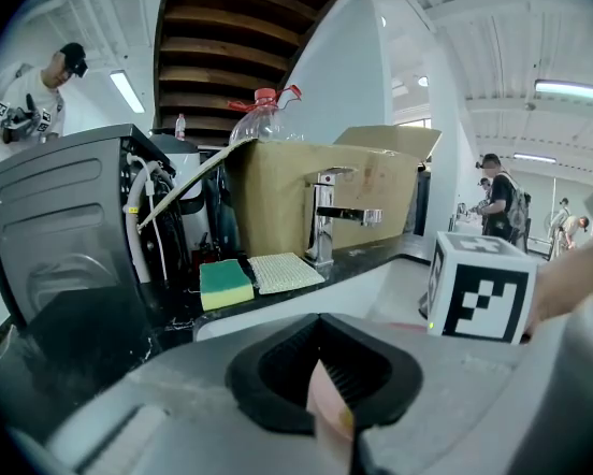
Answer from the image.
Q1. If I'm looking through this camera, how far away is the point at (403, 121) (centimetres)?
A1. roughly 307.8 centimetres

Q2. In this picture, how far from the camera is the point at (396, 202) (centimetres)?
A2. roughly 44.7 centimetres

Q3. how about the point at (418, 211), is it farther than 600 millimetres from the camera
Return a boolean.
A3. true

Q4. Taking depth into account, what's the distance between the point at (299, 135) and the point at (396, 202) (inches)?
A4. roughly 14.4 inches

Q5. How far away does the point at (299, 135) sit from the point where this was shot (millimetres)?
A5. roughly 428 millimetres

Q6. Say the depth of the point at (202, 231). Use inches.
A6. roughly 40.6 inches

